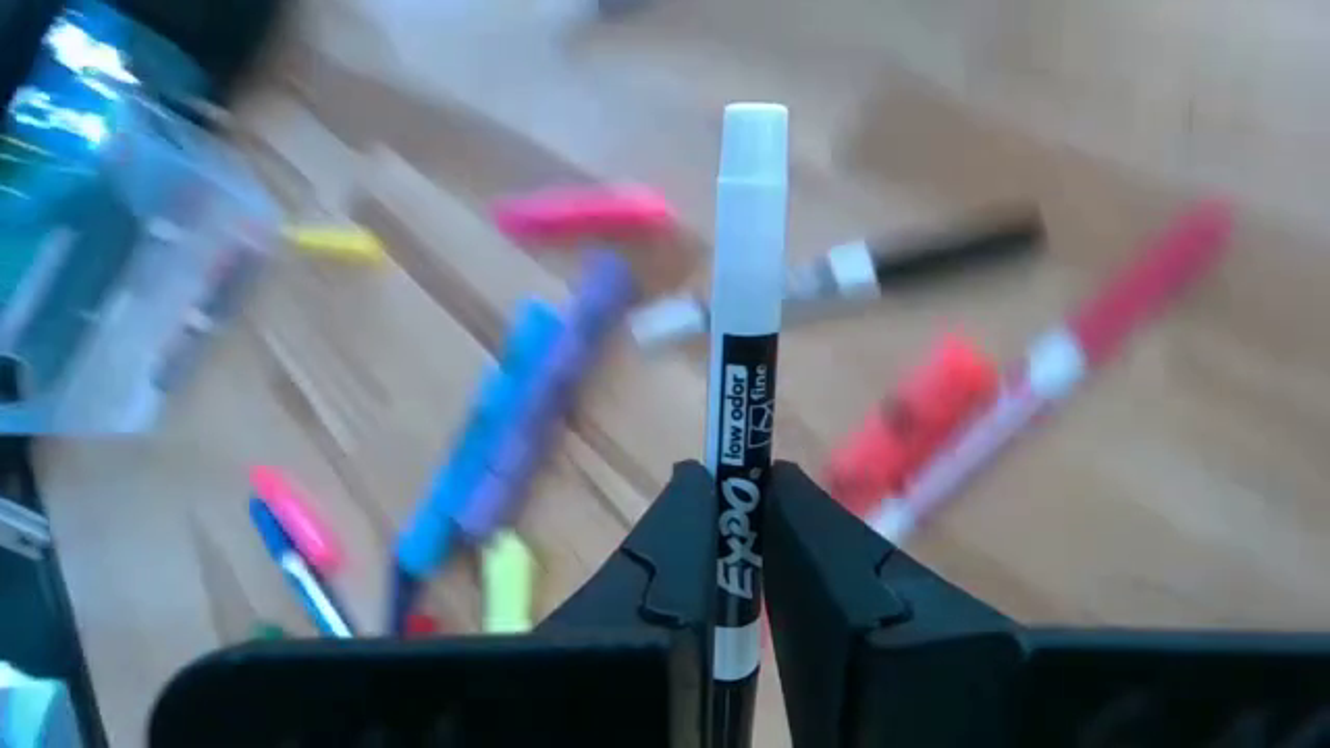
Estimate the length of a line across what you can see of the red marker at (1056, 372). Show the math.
Actual size ≈ 1.6 cm
Opposite edges: (1032, 344), (1072, 390)
Size in the image = √((1072 − 1032)² + (390 − 344)²) = 61 px
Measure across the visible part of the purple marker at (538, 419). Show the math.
Actual size ≈ 11.9 cm
Opposite edges: (478, 542), (620, 257)
Size in the image = √((620 − 478)² + (542 − 257)²) = 318 px
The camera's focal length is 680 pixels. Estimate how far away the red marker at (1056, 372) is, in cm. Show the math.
Depth = focal length × actual size ÷ size in the image = 680 × 1.6 ÷ 61 = 17.8 cm
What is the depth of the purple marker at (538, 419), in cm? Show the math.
Depth = focal length × actual size ÷ size in the image = 680 × 11.9 ÷ 318 = 25.4 cm
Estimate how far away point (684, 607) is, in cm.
6.2
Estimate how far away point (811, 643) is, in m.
0.071
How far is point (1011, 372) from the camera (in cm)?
18.6
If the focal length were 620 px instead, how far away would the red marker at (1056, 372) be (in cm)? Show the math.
Depth = focal length × actual size ÷ size in the image = 620 × 1.6 ÷ 61 = 16.3 cm
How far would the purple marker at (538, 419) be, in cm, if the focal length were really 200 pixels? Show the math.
Depth = focal length × actual size ÷ size in the image = 200 × 11.9 ÷ 318 = 7.5 cm
